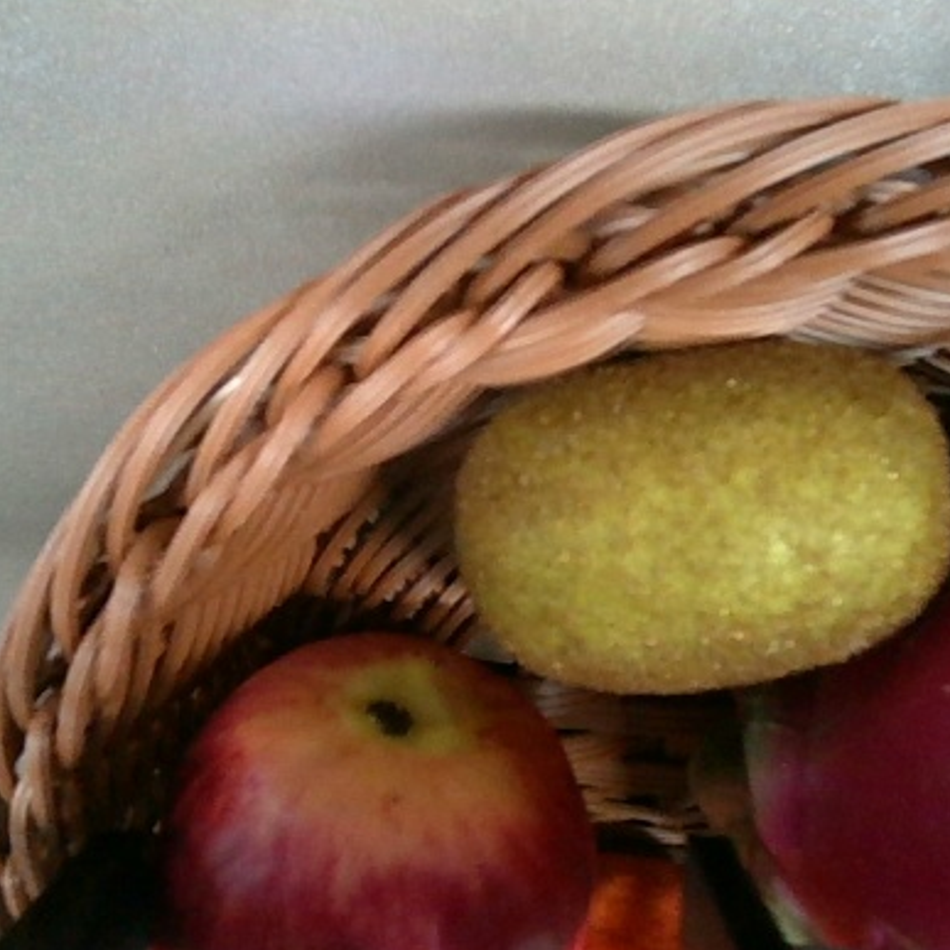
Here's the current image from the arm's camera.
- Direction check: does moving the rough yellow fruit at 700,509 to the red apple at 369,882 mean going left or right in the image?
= left
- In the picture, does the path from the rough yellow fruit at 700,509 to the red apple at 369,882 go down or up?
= down
